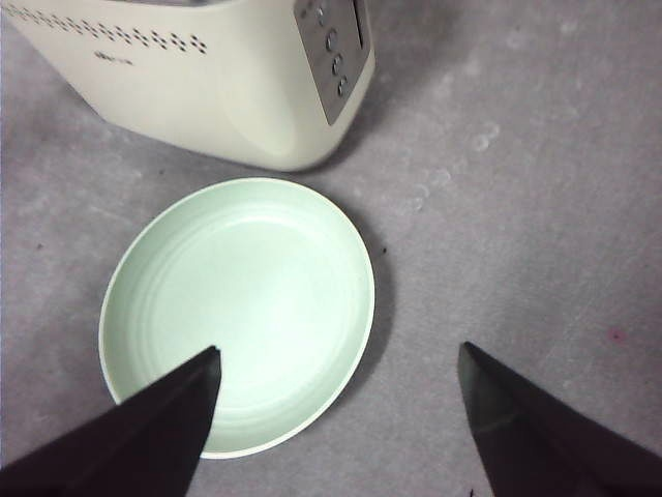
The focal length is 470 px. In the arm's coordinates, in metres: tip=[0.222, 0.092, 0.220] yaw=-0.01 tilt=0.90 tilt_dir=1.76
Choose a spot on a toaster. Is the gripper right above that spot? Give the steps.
Toaster: pixel (208, 84)
Where the gripper would land: (409, 444)
Error right in the image ≈ -0.102 m
Error up in the image ≈ 0.195 m
Image right, in the arm's axes = (cos(yaw), sin(yaw)) = (cos(-0.01), sin(-0.01)) = (1.000, -0.010)
Image up, in the arm's axes = (-sin(yaw), cos(yaw)) = (0.010, 1.000)
Move = error right × image right + error up × image up = -0.102 × (1.000, -0.010) + 0.195 × (0.010, 1.000) = (-0.100, 0.196) m
Goal = tip + move = (0.222, 0.092) + (-0.100, 0.196) = (0.122, 0.288) m
Distance to move = √((-0.100)² + 0.196²) = 0.220 m
Lined up (within 0.02 m)? 0.220 ≥ 0.02, so no
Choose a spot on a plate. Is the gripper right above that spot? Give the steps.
Plate: pixel (239, 300)
Where the gripper would land: (409, 444)
Error right in the image ≈ -0.120 m
Error up in the image ≈ 0.099 m
Image right, in the arm's axes = (cos(yaw), sin(yaw)) = (cos(-0.01), sin(-0.01)) = (1.000, -0.010)
Image up, in the arm's axes = (-sin(yaw), cos(yaw)) = (0.010, 1.000)
Move = error right × image right + error up × image up = -0.120 × (1.000, -0.010) + 0.099 × (0.010, 1.000) = (-0.119, 0.100) m
Goal = tip + move = (0.222, 0.092) + (-0.119, 0.100) = (0.103, 0.192) m
Distance to move = √((-0.119)² + 0.100²) = 0.155 m
Lined up (within 0.02 m)? 0.155 ≥ 0.02, so no
